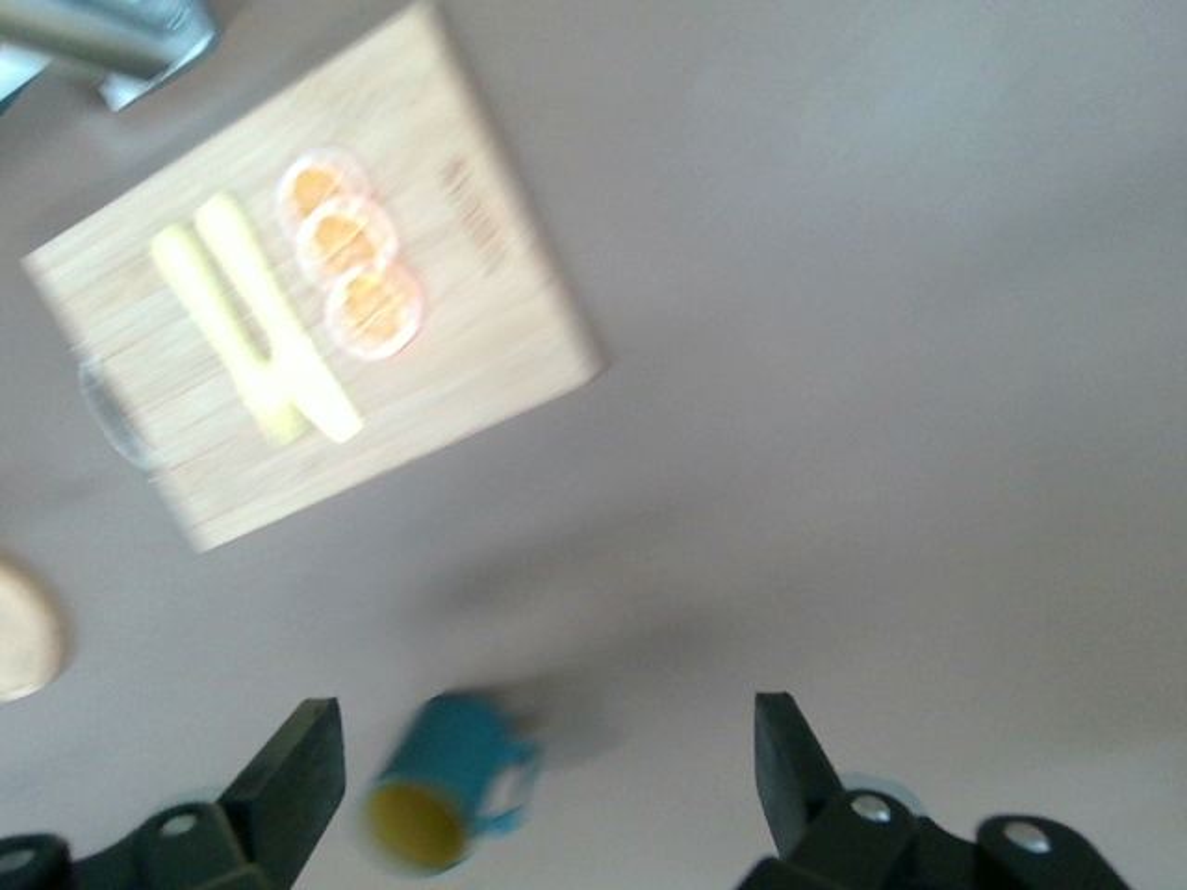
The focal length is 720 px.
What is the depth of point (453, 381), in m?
0.465
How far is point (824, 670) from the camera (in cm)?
50.3
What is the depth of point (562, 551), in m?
0.508
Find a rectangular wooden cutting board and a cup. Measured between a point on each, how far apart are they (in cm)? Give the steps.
Rectangular wooden cutting board: at (503, 316), depth ≈ 45.0 cm
Cup: at (440, 803), depth ≈ 48.3 cm
Offset in the image plane ≈ 32.7 cm
Depth offset = 48.3 − 45.0 = 3.3 cm
Distance = √(offset in the image plane² + depth offset²) = √(32.7² + 3.3²) = 32.9 cm
